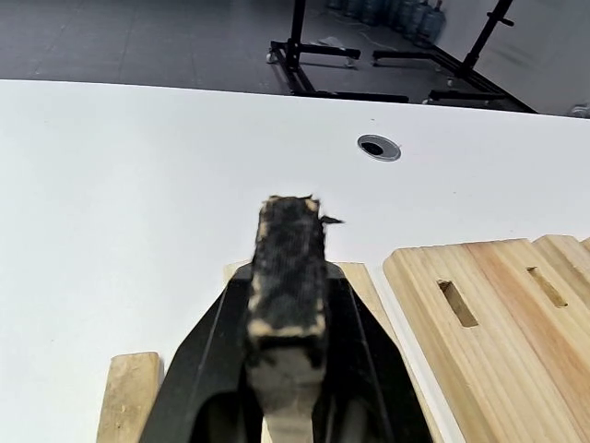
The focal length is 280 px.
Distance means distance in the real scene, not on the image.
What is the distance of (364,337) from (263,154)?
0.28 m

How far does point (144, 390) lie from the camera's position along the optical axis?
0.486 feet

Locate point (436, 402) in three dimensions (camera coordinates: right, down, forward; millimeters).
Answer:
(89, 102, 176)

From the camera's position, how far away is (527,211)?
1.056ft

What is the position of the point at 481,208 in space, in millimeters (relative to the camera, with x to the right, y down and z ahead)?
(209, -37, 314)

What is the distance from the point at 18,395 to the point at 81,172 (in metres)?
0.19

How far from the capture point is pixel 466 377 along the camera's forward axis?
6.44 inches

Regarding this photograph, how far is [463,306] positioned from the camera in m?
0.20

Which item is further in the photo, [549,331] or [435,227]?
[435,227]

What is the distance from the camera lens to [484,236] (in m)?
0.28

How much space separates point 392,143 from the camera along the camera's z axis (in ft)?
1.21

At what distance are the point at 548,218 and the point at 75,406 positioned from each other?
0.46 meters

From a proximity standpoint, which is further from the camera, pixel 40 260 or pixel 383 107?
pixel 383 107

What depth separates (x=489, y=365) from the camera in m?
0.17

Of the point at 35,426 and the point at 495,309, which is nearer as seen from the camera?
the point at 35,426

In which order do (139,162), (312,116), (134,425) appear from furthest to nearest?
(312,116), (139,162), (134,425)

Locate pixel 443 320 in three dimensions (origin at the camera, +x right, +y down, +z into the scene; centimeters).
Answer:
(9.8, 5.3, 18.5)

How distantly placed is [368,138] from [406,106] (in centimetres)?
13.9

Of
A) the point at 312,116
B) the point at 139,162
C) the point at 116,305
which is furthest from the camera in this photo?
the point at 312,116

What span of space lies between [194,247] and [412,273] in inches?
6.69

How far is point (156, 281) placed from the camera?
202 mm

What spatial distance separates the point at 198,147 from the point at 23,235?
0.17 metres

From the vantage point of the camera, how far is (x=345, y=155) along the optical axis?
0.34m
